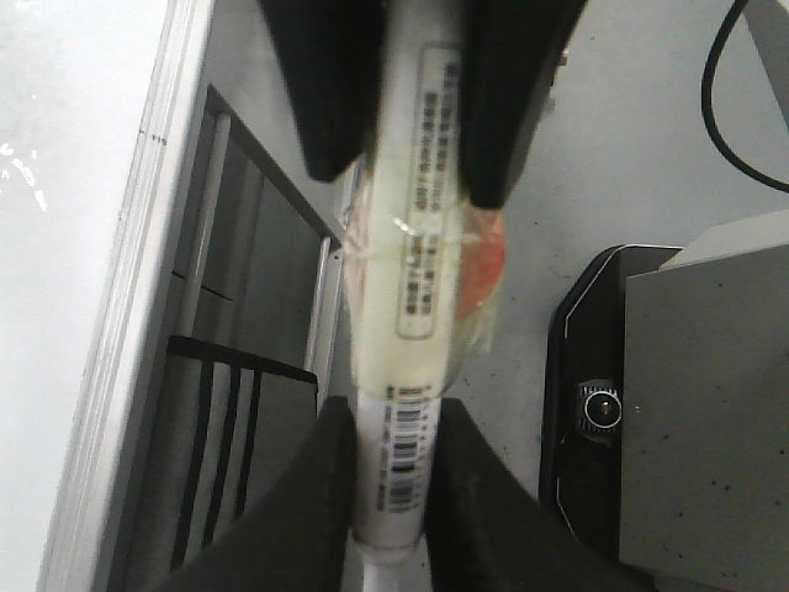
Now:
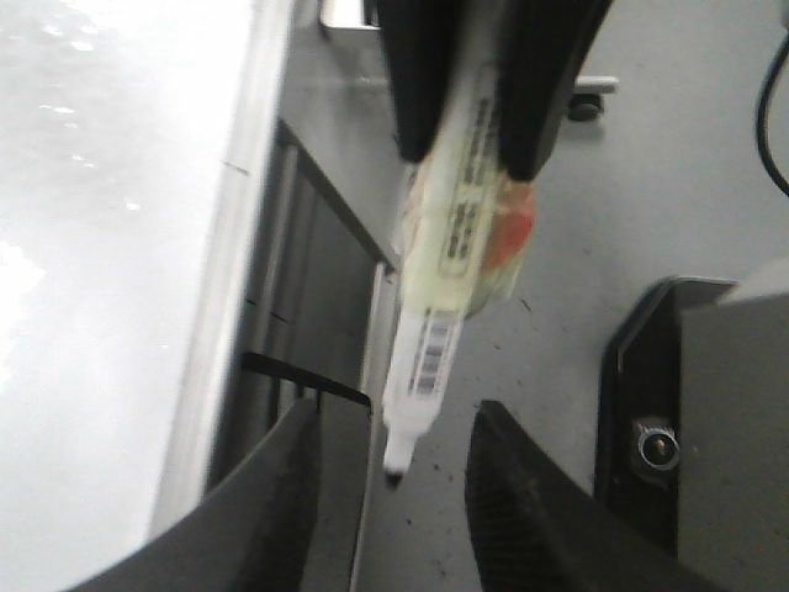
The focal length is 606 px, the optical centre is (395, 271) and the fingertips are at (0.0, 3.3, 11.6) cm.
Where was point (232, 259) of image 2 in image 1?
[146, 237]
